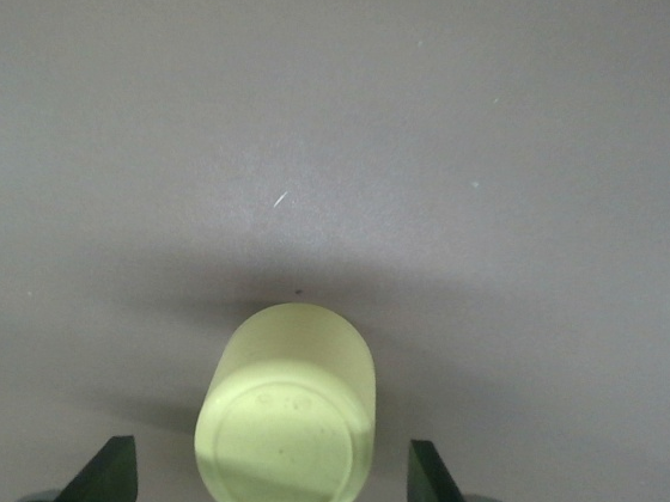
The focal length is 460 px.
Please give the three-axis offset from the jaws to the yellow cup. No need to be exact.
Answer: 0 inches right, 1 inch up and 1 inch back
